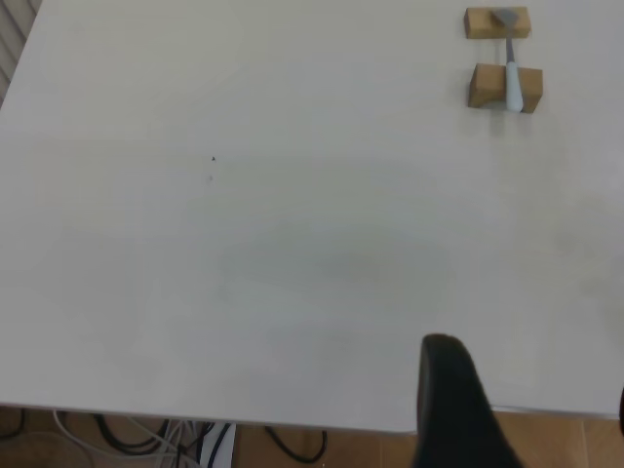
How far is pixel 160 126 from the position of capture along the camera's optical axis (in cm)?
57.7

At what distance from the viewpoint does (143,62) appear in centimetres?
61.3

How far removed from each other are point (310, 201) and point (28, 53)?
34.3cm

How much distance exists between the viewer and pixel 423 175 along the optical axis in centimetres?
54.6

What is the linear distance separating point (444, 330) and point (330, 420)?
116mm

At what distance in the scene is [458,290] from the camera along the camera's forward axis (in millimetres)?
496

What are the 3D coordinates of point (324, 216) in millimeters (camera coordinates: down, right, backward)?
(-22, 5, -530)

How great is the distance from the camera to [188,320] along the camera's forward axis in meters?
0.490

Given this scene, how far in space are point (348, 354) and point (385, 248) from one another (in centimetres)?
9.9

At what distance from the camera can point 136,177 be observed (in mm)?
552

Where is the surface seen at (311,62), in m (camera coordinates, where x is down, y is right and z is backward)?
(-0.181, -0.007, -0.609)

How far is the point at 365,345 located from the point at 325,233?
0.347 ft

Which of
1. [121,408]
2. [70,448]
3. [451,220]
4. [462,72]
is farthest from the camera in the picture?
[70,448]

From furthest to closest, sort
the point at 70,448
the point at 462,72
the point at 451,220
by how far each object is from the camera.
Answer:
the point at 70,448
the point at 462,72
the point at 451,220

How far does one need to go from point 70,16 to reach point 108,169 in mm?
208

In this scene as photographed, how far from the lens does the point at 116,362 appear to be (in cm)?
47.6

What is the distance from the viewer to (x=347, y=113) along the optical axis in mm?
579

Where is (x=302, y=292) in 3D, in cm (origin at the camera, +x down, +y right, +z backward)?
(4.3, -1.3, -49.8)

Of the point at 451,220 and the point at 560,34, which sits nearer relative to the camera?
the point at 451,220

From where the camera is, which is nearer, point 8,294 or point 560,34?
point 8,294

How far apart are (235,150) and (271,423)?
0.253 m

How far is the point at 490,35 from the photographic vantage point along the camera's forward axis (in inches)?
24.14

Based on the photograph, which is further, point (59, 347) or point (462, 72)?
point (462, 72)
